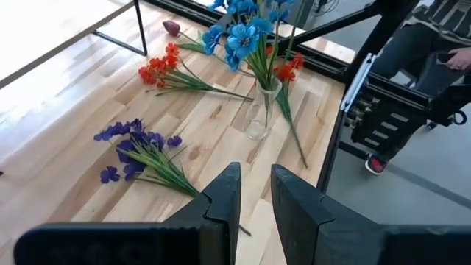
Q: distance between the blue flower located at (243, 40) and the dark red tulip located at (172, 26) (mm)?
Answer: It comes to 442mm.
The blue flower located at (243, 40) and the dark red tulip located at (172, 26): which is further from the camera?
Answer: The dark red tulip sits farther back.
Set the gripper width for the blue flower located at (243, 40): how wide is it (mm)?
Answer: About 41mm, judging by the image.
